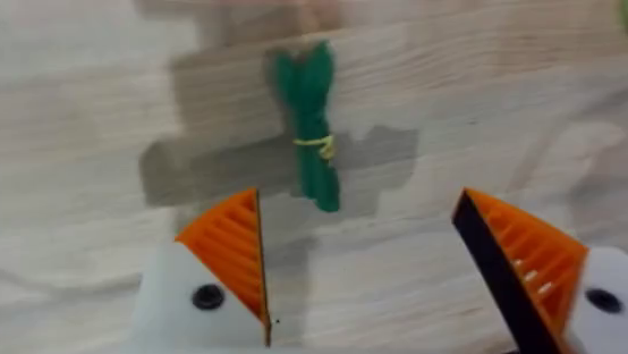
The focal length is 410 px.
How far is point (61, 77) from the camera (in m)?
0.234
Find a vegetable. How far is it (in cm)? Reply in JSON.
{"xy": [312, 134], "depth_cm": 26.2}
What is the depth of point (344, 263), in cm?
31.1
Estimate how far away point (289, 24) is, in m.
0.252
